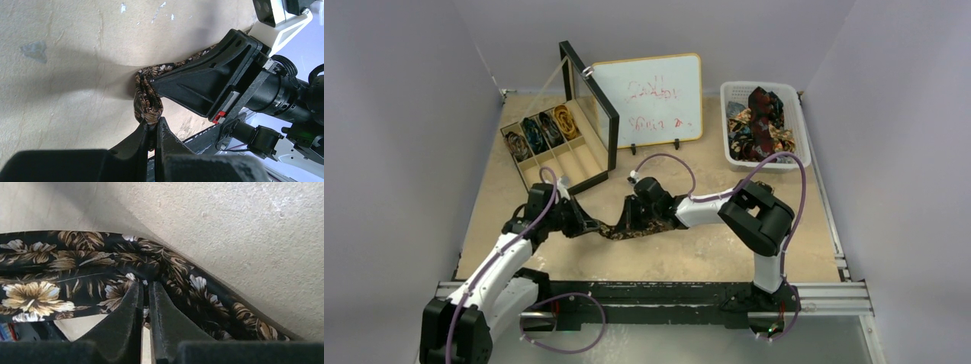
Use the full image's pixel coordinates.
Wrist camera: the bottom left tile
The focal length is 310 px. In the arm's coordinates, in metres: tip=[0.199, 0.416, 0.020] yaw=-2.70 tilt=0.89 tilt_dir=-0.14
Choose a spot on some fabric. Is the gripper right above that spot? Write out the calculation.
Fabric: at (56, 266)
Going straight down, the gripper lands at: (160, 280)
Error right in the picture ≈ -0.022 m
Error up in the picture ≈ 0.016 m
Picture right, in the arm's axes = (cos(yaw), sin(yaw)) = (cos(-2.70), sin(-2.70)) = (-0.904, -0.427)
Picture up, in the arm's axes = (-sin(yaw), cos(yaw)) = (0.427, -0.904)
Move = error right × picture right + error up × picture up = -0.022 × (-0.904, -0.427) + 0.016 × (0.427, -0.904) = (0.027, -0.005) m
Target = tip + move = (0.199, 0.416) + (0.027, -0.005) = (0.226, 0.411) m
Distance to move = √(0.027² + (-0.005)²) = 0.027 m
Lined up (within 0.02 m)? 0.027 ≥ 0.02, so no
